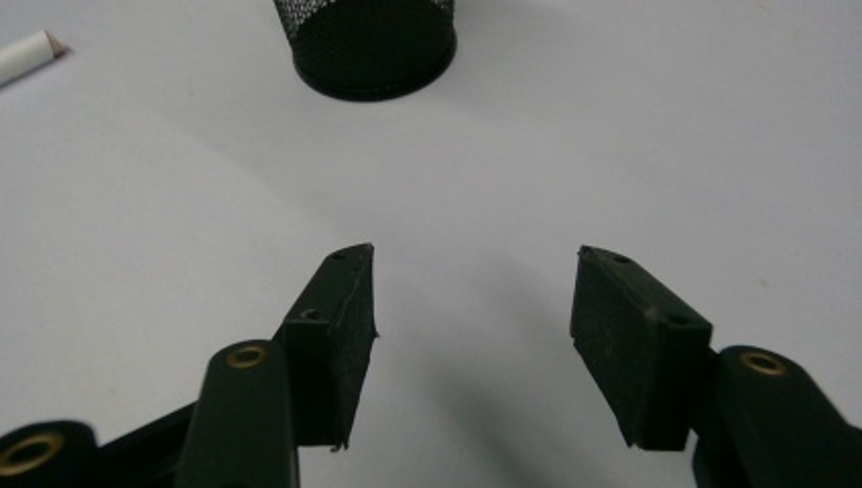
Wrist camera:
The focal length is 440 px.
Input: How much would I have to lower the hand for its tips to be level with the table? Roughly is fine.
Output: I'd estimate 4 cm.
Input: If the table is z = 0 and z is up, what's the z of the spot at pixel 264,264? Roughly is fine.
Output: It's 0 cm up.
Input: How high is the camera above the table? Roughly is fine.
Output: The camera is at 14 cm.
